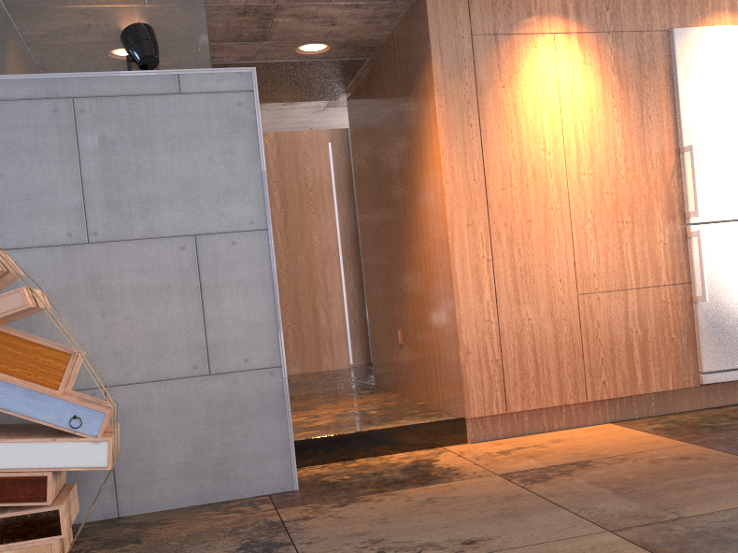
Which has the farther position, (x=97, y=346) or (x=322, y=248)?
(x=322, y=248)

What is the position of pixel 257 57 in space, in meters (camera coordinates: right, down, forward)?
(-0.80, -1.56, 5.99)

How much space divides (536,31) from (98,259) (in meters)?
2.93

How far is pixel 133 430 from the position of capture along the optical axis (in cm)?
400

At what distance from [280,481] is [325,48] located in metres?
3.18

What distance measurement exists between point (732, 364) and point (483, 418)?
5.54 ft

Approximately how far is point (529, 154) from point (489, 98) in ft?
1.36

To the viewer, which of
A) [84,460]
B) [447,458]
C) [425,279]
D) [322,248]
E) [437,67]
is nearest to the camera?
[84,460]

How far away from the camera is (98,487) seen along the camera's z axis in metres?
3.96

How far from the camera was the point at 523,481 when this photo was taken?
3.86 m

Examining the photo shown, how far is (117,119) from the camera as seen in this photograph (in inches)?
160

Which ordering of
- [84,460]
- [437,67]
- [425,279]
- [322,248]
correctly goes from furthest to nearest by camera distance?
[322,248] > [425,279] > [437,67] > [84,460]

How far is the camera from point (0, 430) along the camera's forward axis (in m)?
3.43

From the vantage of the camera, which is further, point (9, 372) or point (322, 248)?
point (322, 248)

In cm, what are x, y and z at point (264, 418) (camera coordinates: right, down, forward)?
(-52, 72, 415)

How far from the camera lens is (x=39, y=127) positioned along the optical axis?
3.98m

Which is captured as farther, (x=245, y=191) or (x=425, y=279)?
(x=425, y=279)

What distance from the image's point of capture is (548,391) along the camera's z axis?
502 cm

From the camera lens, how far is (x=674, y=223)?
527 cm

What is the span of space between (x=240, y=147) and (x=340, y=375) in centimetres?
455

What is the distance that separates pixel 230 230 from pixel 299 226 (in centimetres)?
506

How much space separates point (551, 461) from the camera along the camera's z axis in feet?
13.8

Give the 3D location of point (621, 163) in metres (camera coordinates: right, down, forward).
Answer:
(1.58, -0.71, 5.20)
